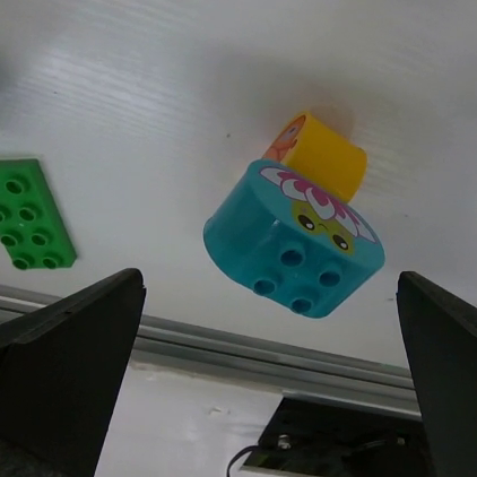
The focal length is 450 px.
What is the distance between the camera and the yellow lego at (310, 147)?

17.5 centimetres.

Could you tell me how long the yellow lego at (310, 147) is in the real world?

4.1 centimetres.

What distance separates the green brick at (12, 192) from the camera?

21.0 centimetres.

Could you tell me how far apart the yellow lego at (310, 147) and the green brick at (12, 192) really are?

14.5 centimetres.

